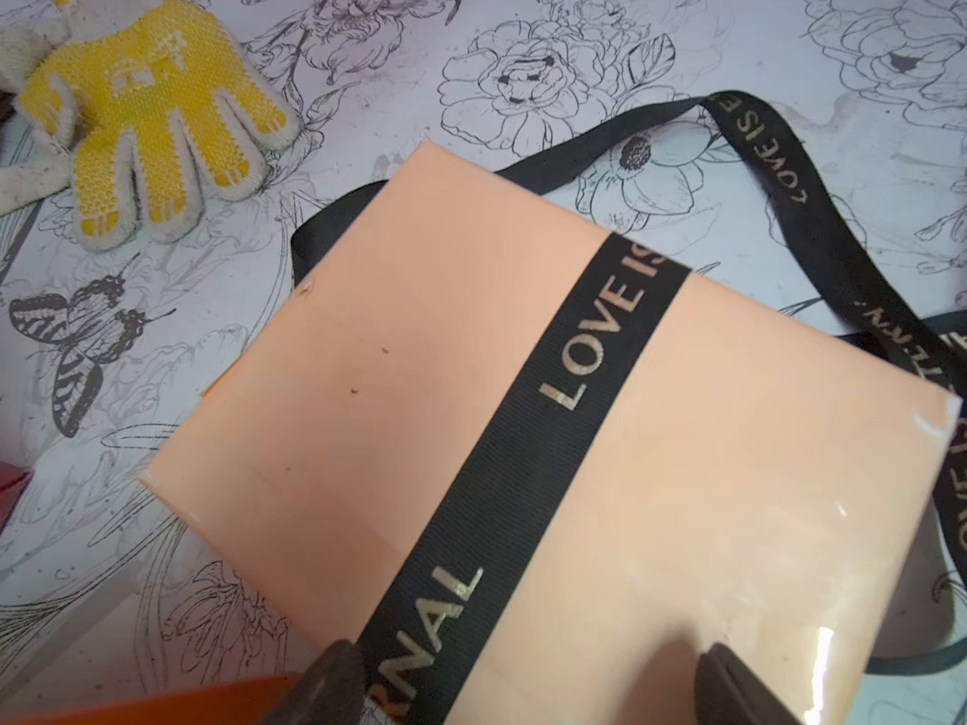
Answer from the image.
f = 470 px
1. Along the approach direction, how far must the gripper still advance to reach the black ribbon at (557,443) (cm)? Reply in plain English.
Around 3.6 cm forward.
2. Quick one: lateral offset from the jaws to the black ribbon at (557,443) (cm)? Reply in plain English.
0.6 cm to the right, more or less.
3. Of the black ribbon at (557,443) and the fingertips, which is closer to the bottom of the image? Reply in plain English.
The fingertips are nearer the bottom of the image than the black ribbon at (557,443).
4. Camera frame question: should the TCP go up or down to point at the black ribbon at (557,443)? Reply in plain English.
Looks like up.
